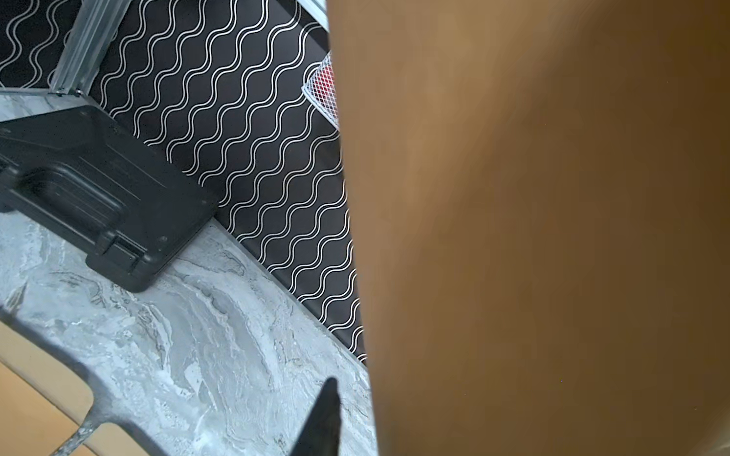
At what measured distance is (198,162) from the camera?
0.633m

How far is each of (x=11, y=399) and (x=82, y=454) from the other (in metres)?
0.073

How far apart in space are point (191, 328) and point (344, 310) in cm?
28.7

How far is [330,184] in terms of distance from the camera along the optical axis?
1.980 ft

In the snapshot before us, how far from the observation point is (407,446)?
91 millimetres

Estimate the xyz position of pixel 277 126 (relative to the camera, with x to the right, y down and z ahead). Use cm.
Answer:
(-15.6, -17.2, 59.0)

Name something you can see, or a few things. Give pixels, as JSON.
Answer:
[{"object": "bag", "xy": [582, 226]}]

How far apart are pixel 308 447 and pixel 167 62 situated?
0.700 meters

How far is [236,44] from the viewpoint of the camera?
0.561 meters

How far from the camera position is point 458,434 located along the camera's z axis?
0.141 meters

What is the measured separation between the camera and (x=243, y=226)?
65.2 centimetres

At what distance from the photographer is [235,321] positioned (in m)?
0.508

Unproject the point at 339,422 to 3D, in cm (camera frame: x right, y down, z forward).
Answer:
(-0.6, 4.4, 8.4)

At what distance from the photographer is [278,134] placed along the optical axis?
59.4 cm

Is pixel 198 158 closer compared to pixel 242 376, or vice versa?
pixel 242 376

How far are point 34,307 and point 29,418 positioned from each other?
0.106m

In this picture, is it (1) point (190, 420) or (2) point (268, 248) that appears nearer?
(1) point (190, 420)

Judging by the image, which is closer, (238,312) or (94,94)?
(238,312)
